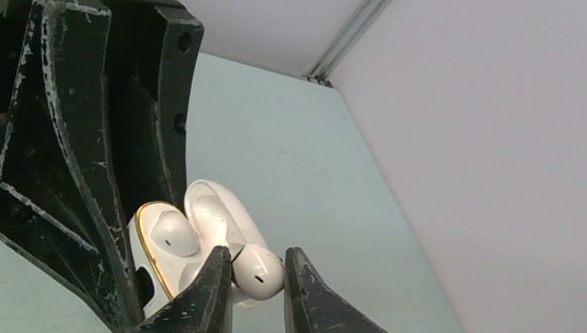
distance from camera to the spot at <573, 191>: 0.648 meters
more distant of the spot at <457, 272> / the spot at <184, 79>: the spot at <457, 272>
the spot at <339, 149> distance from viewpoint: 0.859 meters
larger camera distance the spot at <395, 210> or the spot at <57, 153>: the spot at <395, 210>
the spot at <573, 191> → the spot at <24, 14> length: 0.679 meters
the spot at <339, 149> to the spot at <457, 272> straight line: 0.285 meters
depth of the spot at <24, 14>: 0.152 meters
